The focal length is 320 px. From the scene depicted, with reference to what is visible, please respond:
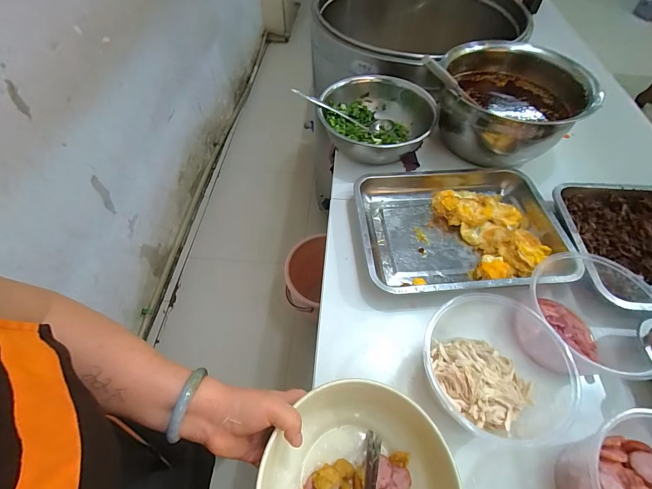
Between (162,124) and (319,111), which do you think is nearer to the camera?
(319,111)

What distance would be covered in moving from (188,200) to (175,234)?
0.669ft

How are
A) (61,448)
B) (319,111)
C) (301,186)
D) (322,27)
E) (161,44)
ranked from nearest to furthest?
(61,448) → (319,111) → (322,27) → (161,44) → (301,186)

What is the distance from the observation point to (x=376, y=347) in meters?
0.489

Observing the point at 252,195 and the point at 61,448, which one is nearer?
the point at 61,448

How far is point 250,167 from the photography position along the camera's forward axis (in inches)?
72.87

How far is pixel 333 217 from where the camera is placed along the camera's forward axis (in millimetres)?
648

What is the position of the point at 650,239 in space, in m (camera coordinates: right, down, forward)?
(0.602, -0.009, 0.585)

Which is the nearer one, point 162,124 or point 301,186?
point 162,124

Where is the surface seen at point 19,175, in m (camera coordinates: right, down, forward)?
(-0.686, -0.154, 0.706)

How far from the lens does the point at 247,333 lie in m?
1.326

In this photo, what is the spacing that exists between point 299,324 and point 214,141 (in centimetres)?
114.1

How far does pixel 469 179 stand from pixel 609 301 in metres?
0.311

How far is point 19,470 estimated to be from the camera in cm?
15.7

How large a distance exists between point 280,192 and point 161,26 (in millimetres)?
833

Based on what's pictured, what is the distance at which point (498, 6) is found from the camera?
47.52 inches

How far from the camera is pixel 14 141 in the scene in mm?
699

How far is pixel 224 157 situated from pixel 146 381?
6.161 feet

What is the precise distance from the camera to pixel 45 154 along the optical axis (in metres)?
0.769

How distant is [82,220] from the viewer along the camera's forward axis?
88.9cm

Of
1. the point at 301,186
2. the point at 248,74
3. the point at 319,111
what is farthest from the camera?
the point at 248,74

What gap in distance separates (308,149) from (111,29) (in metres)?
0.983

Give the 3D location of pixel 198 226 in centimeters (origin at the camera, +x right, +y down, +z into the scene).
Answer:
(-65.6, -9.4, 161.7)
